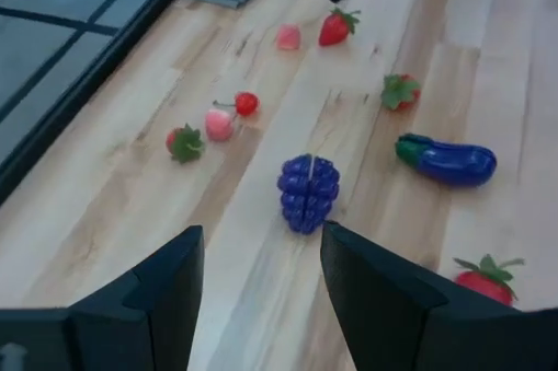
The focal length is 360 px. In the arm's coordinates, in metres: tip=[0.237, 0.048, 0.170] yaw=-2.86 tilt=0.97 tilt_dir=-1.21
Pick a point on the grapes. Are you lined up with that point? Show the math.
Grapes: at (309, 192)
Going straight down, the gripper lands at: (273, 348)
Error right in the picture ≈ 0.037 m
Error up in the picture ≈ 0.104 m
Picture right, in the arm's axes = (cos(yaw), sin(yaw)) = (cos(-2.86), sin(-2.86)) = (-0.961, -0.278)
Picture up, in the arm's axes = (-sin(yaw), cos(yaw)) = (0.278, -0.961)
Move = error right × picture right + error up × picture up = 0.037 × (-0.961, -0.278) + 0.104 × (0.278, -0.961) = (-0.007, -0.110) m
Goal = tip + move = (0.237, 0.048) + (-0.007, -0.110) = (0.230, -0.062) m
Length of the move = √((-0.007)² + (-0.110)²) = 0.110 m
Lined up (within 0.02 m)? 0.110 ≥ 0.02, so no
